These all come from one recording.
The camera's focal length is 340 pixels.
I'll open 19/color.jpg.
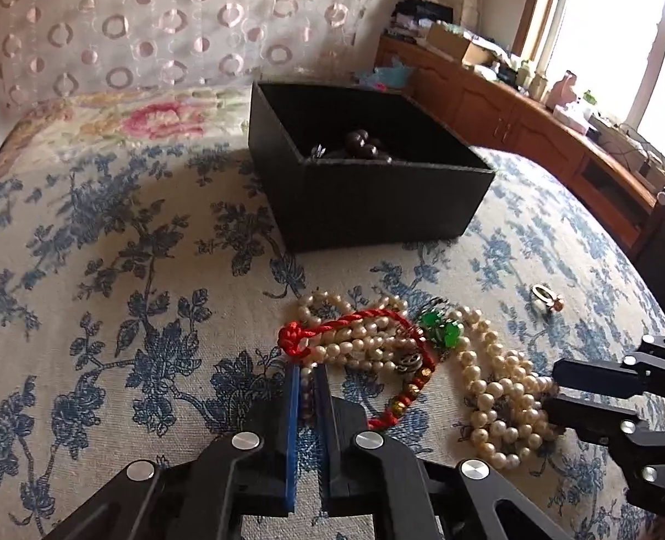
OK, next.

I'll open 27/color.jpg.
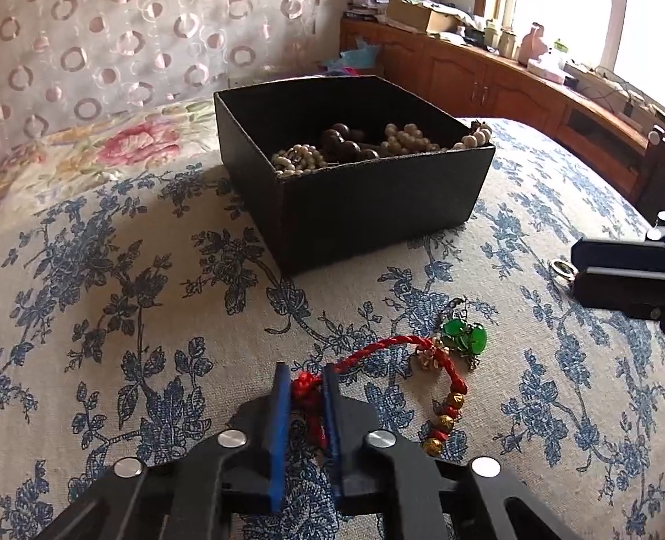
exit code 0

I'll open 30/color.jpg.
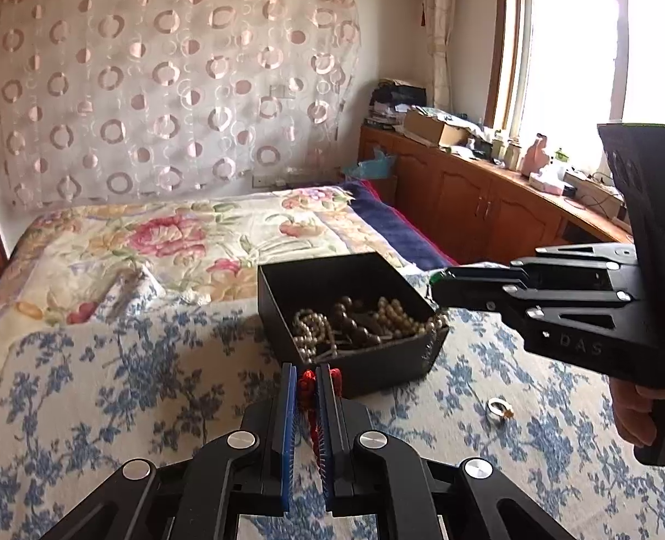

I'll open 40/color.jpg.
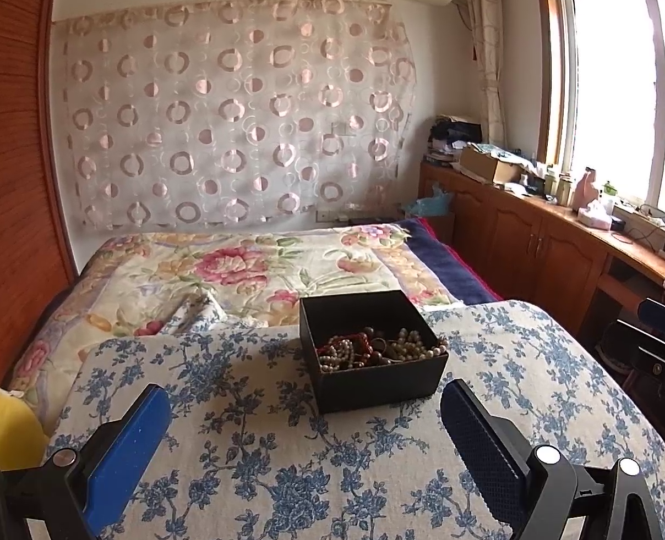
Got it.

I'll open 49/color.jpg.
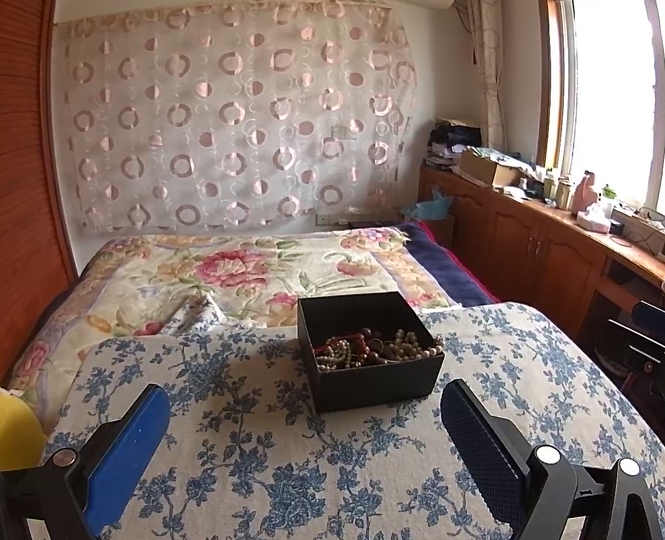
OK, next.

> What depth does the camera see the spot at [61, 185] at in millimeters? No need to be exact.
1627mm
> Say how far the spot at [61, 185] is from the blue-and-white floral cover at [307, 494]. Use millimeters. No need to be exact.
2342mm
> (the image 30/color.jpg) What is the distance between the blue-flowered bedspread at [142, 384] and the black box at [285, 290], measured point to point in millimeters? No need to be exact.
157mm
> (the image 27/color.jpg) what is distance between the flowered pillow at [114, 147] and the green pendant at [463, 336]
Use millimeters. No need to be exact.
1101mm
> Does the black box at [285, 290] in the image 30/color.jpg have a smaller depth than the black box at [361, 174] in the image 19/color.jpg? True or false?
false
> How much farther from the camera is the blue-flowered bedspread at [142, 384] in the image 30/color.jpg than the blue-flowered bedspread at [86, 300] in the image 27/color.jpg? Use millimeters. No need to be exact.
93mm
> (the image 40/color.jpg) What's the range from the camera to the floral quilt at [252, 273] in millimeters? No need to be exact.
1153mm
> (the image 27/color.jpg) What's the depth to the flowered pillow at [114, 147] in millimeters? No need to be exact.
847mm
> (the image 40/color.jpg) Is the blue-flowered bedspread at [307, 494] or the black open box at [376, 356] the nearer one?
the blue-flowered bedspread
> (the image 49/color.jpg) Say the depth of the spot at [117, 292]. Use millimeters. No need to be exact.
914mm
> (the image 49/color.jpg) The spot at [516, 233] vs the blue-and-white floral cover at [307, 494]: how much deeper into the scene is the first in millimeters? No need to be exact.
1298mm
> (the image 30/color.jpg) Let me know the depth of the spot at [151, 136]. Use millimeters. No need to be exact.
1639mm
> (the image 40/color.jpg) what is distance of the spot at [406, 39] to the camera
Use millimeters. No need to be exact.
1860mm
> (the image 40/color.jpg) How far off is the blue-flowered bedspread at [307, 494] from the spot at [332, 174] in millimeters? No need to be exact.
2089mm
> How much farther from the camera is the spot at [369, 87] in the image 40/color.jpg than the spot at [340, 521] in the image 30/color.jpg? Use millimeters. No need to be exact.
1777mm
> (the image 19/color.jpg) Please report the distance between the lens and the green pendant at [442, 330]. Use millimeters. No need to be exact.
152mm
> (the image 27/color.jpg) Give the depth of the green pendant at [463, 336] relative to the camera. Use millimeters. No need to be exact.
134mm
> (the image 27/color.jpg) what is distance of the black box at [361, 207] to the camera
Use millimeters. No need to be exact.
149mm
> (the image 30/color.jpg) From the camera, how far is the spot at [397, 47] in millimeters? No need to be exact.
1990mm
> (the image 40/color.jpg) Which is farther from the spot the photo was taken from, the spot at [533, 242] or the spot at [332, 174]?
the spot at [332, 174]
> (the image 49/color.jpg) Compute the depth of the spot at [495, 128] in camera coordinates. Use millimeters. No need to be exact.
1910mm
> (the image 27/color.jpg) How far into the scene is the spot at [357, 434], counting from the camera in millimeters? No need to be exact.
79mm
